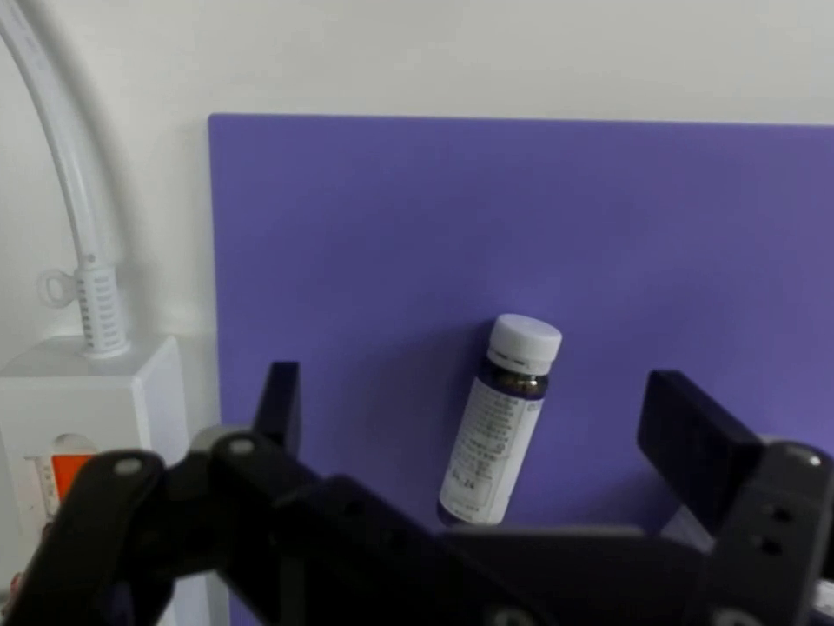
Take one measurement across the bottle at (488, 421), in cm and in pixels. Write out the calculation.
Physical span ≈ 2.3 cm
Edges: (464, 413), (531, 435)
Span in pixels = √((531 − 464)² + (435 − 413)²) = 71 px
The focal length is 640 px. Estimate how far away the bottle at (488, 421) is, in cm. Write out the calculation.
Distance from the camera = focal length × physical span / span in pixels = 640 × 2.3 / 71 = 20.7 cm
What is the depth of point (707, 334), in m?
0.225
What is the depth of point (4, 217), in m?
0.216
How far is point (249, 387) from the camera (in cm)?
23.4
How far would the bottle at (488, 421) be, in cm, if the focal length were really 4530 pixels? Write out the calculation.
Distance from the camera = focal length × physical span / span in pixels = 4530 × 2.3 / 71 = 146.7 cm
